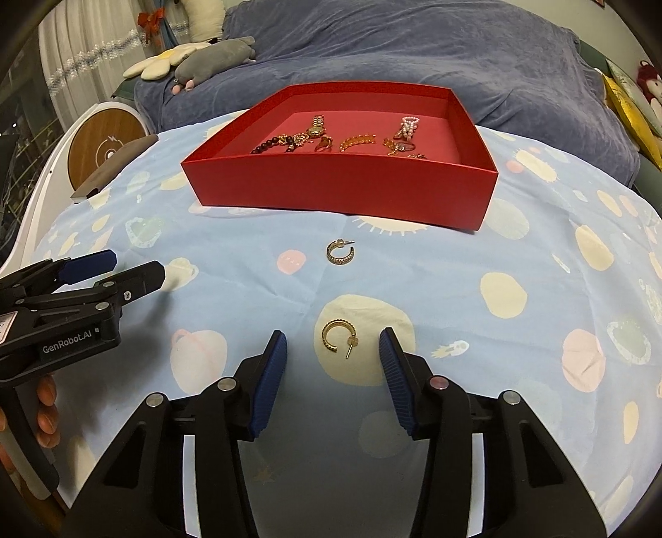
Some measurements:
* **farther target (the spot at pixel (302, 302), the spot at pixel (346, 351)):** the spot at pixel (302, 302)
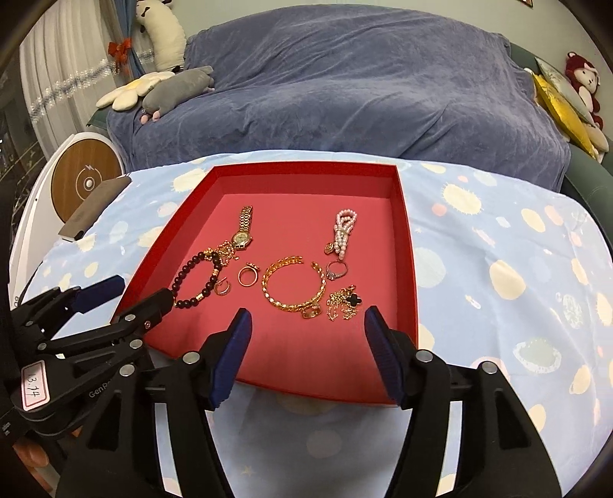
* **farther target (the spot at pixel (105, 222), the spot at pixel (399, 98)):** the spot at pixel (399, 98)
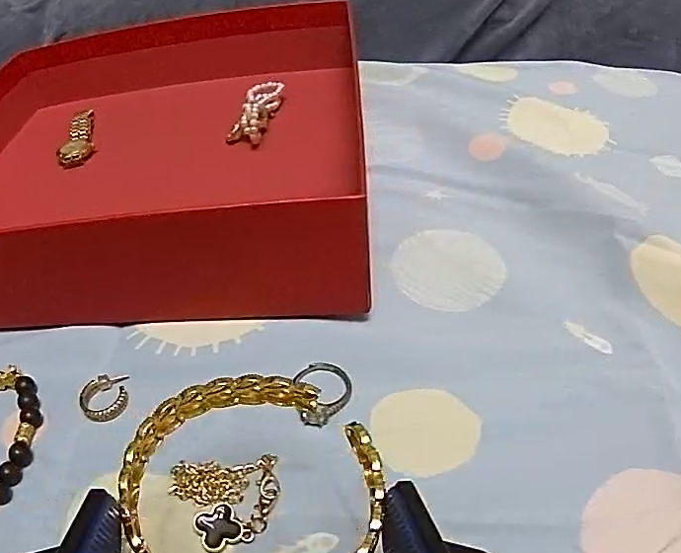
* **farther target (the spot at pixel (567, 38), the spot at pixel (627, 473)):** the spot at pixel (567, 38)
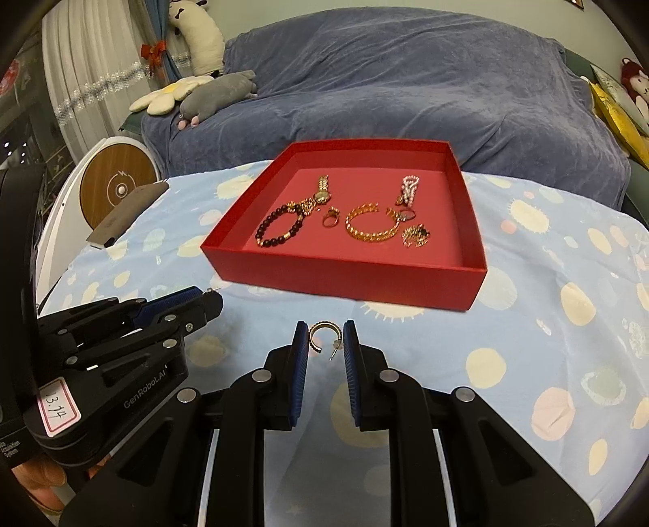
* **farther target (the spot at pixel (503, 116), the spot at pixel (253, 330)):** the spot at pixel (503, 116)
